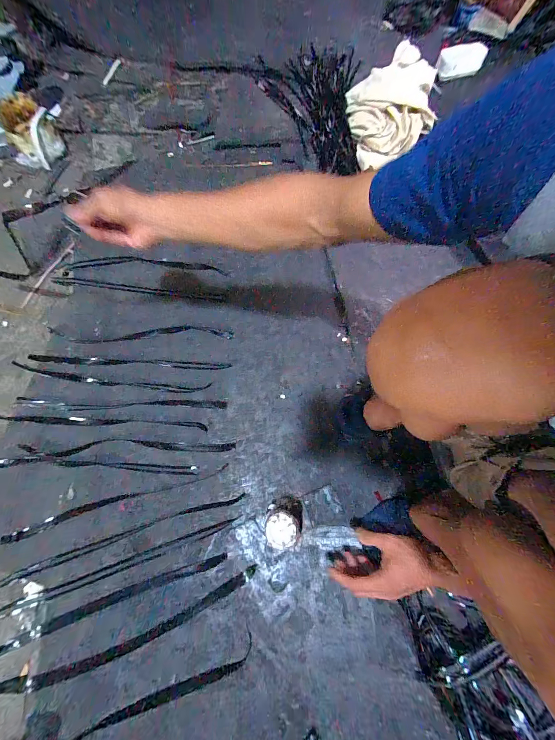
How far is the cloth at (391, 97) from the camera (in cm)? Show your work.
Endpoints: (354, 144), (436, 69)
Actual size ~ 30.9 cm
Apparent size = sqrt((436 - 354)**2 + (144 - 69)**2) = 111 px
Focal length ~ 280 px
Depth = focal length * actual size / apparent size = 280 * 30.9 / 111 = 77.9 cm
